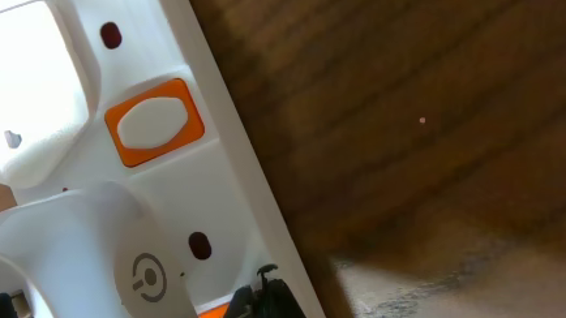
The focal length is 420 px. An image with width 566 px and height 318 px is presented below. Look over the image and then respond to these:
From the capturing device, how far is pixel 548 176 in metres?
0.098

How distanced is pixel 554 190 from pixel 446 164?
0.074 ft

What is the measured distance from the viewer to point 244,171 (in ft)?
0.352

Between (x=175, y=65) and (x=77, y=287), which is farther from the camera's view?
(x=175, y=65)

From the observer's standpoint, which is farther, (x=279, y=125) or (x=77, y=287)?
(x=279, y=125)

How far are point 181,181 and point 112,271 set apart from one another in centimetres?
3.1

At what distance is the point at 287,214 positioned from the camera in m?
0.118

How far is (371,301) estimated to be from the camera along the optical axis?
0.114m

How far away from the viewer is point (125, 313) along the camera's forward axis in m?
0.074

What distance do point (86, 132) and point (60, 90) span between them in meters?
0.012

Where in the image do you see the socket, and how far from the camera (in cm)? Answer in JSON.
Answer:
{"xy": [223, 183], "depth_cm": 10.2}

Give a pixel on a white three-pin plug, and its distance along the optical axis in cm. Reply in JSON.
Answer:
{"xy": [16, 99], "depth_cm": 10.7}

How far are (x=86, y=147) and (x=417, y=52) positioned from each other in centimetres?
8.5

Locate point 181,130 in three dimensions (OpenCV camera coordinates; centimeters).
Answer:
(-2.5, -0.7, 10.2)

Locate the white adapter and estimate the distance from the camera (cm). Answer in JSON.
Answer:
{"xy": [115, 280], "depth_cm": 7.4}

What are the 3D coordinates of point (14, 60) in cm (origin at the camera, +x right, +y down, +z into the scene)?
(-7.0, -2.6, 10.5)

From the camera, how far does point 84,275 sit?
0.073 m

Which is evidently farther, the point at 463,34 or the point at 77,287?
the point at 463,34

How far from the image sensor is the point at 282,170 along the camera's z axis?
0.117 meters

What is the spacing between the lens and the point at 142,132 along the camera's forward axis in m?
0.102
